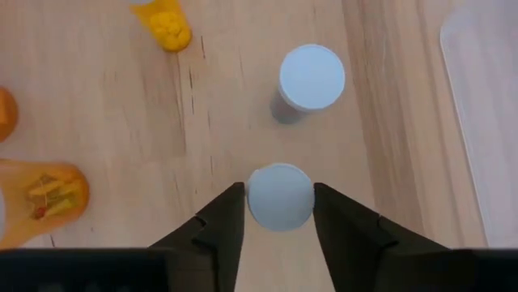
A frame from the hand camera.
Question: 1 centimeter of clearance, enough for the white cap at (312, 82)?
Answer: Nope

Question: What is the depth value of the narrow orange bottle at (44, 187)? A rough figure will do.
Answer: 13 centimeters

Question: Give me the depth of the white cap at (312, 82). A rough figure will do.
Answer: 10 centimeters

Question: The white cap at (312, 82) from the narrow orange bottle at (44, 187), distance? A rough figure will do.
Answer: 14 centimeters

